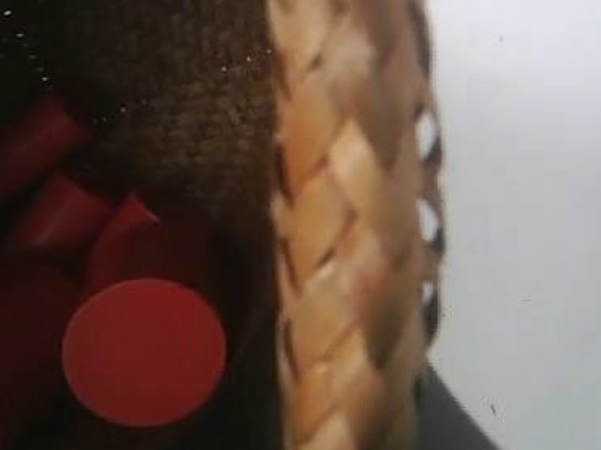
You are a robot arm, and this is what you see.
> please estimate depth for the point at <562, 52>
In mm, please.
386
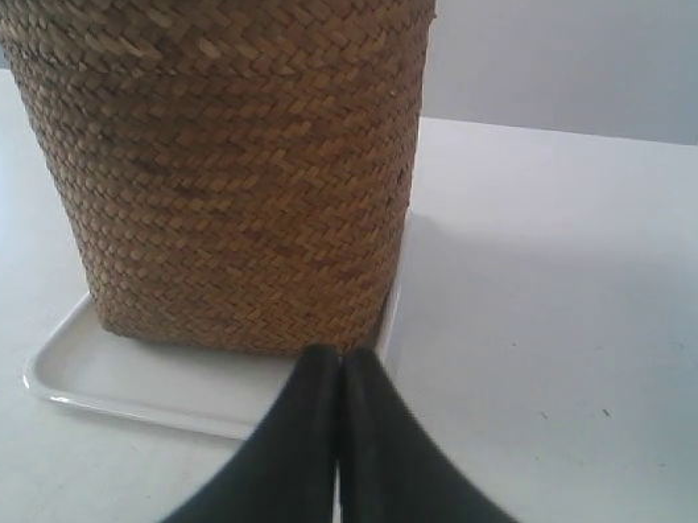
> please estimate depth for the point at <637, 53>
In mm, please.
805
